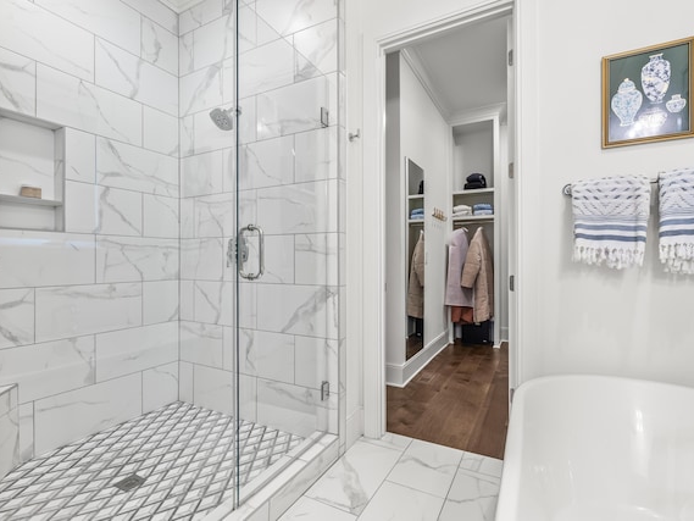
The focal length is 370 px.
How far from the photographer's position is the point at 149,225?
227 cm

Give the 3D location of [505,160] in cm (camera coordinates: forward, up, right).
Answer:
(443, 118, 186)

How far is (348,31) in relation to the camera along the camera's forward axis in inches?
82.1

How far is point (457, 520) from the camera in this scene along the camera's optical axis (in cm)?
147

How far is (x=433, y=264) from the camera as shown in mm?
3799

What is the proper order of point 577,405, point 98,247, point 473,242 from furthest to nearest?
1. point 473,242
2. point 98,247
3. point 577,405

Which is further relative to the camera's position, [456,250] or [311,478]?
[456,250]

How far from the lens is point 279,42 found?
76.6 inches

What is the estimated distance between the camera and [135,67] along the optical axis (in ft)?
7.31

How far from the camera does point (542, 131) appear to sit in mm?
1699

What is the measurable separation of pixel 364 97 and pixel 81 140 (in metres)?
1.57

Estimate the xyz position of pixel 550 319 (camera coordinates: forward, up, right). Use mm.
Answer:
(1699, -263, 913)

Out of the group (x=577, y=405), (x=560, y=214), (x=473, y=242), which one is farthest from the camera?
(x=473, y=242)

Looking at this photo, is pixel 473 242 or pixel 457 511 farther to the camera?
pixel 473 242

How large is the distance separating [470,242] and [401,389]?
2195 millimetres

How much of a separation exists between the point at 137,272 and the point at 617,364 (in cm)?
253

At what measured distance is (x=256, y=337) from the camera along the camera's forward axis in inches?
72.6

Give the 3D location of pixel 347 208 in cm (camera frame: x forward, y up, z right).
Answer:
(207, 29, 0)

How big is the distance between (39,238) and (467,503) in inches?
92.4

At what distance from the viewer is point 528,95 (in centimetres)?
170

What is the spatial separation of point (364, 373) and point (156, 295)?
1.39 m

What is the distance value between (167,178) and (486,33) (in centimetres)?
267

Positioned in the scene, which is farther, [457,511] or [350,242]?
[350,242]
